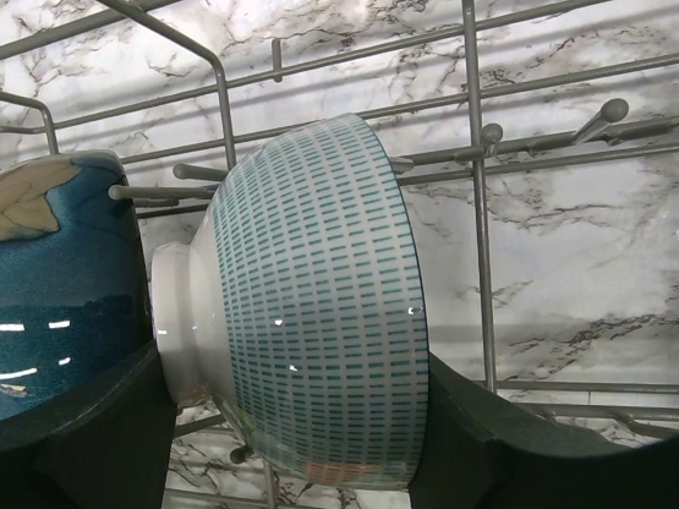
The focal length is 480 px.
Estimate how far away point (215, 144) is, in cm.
26.6
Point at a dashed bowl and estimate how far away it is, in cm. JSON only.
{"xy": [319, 302], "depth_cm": 10.4}
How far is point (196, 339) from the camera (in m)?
0.120
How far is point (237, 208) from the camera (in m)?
0.118
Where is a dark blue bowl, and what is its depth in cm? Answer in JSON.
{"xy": [26, 302], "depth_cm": 13.5}
